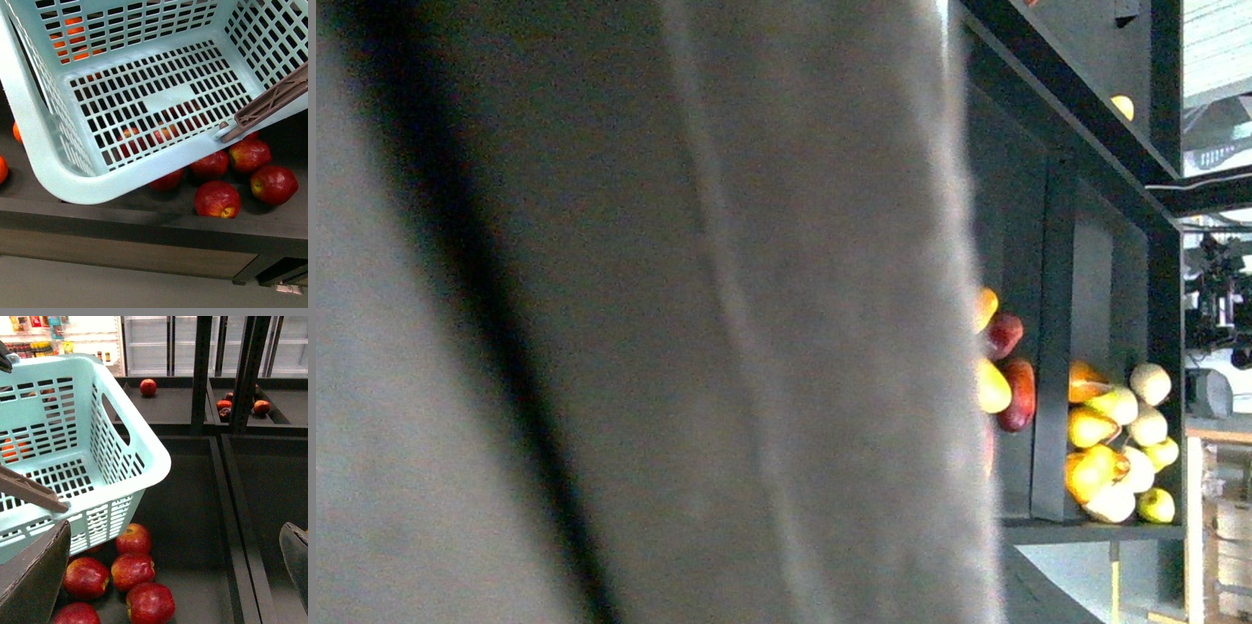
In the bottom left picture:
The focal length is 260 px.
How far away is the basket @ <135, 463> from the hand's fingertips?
Roughly 24.6 centimeters.

